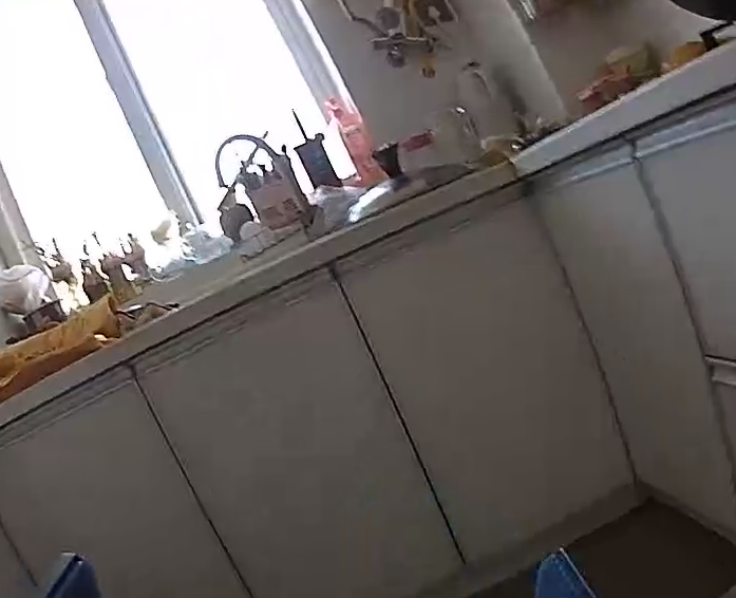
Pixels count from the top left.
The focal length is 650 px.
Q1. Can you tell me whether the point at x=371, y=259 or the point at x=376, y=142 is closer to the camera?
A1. point at x=371, y=259

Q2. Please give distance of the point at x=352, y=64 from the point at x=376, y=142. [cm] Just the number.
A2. 23.1

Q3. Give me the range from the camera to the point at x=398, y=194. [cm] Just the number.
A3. 128.6

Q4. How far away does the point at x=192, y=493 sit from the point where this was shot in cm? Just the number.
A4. 112.5

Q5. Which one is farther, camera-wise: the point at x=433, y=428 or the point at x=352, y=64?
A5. point at x=352, y=64

